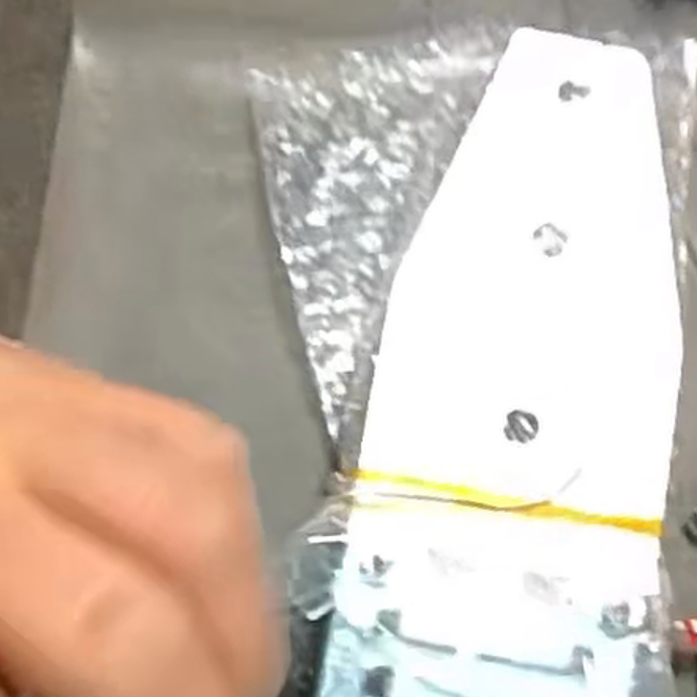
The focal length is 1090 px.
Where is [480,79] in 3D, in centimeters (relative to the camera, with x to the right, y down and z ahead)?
(2.8, -5.6, 24.4)

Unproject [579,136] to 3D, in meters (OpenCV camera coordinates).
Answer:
(0.048, -0.043, 0.238)

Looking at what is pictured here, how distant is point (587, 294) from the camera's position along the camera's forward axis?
0.739ft

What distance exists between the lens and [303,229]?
239 millimetres

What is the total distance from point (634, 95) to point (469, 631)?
12.2 centimetres

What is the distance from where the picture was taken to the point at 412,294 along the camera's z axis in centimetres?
22.2

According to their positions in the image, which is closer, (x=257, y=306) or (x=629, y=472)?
(x=629, y=472)

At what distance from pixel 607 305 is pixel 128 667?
134 millimetres

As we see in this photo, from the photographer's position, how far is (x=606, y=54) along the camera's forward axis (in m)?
0.246

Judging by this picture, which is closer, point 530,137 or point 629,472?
point 629,472

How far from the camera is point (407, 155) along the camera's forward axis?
243 mm

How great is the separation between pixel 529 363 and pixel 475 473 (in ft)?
0.087

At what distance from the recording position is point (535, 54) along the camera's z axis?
0.800 feet

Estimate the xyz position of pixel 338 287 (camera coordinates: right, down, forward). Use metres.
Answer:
(-0.002, -0.012, 0.238)

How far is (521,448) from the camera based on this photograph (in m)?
0.209

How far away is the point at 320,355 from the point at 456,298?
0.031 meters

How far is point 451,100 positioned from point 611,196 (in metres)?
0.040

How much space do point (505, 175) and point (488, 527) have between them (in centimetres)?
7.6

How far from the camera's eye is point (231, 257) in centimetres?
24.7

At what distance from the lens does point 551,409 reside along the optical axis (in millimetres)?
214
